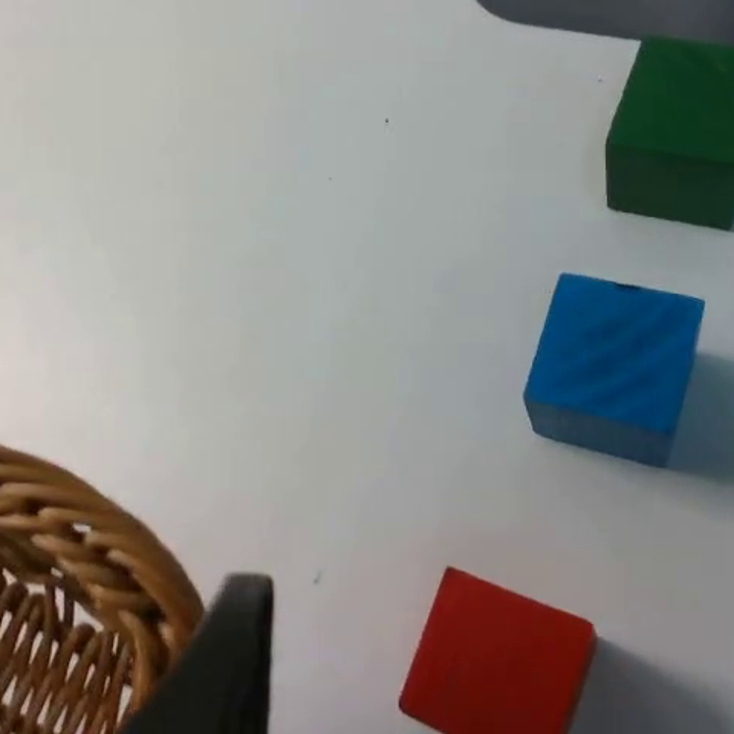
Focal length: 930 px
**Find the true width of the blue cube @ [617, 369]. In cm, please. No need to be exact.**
5 centimetres

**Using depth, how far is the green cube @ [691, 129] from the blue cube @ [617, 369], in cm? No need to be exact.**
10 centimetres

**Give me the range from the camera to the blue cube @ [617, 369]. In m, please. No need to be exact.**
0.31 metres

